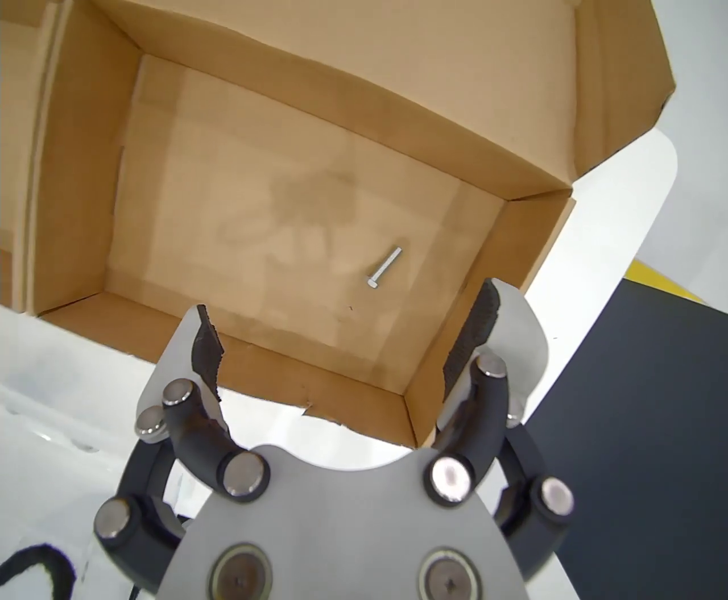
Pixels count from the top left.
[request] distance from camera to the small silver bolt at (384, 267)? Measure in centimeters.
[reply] 22.7
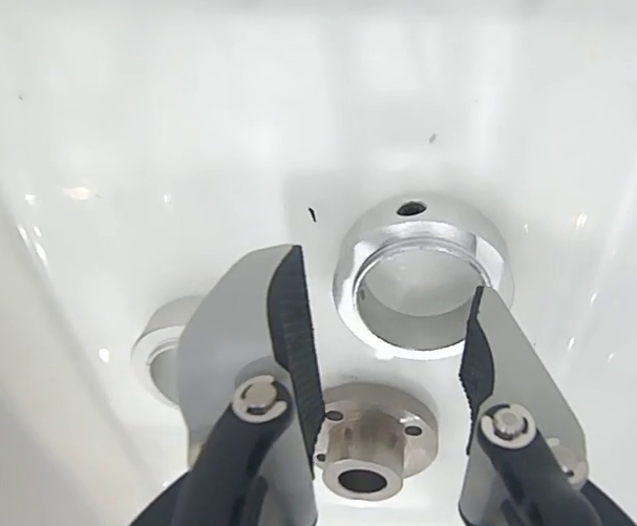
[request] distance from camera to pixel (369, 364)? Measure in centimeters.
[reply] 17.5
